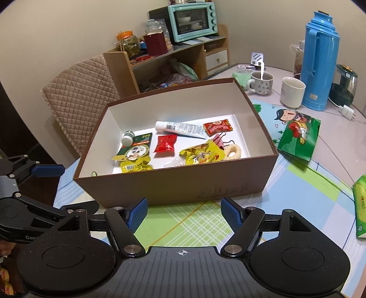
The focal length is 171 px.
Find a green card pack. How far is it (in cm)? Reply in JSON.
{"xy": [136, 149], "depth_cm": 42.8}
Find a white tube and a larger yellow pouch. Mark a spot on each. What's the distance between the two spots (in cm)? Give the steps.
White tube: at (180, 128), depth ≈ 43.2 cm
Larger yellow pouch: at (202, 154), depth ≈ 34.4 cm
Difference across the image ≈ 8.3 cm
Depth difference = 43.2 − 34.4 = 8.8 cm
Straight-line distance = √(difference across the image² + depth difference²) = √(8.3² + 8.8²) = 12.1 cm
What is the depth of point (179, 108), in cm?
43.7
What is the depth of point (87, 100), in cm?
86.6
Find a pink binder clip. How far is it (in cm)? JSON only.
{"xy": [218, 138], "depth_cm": 38.3}
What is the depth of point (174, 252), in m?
0.056
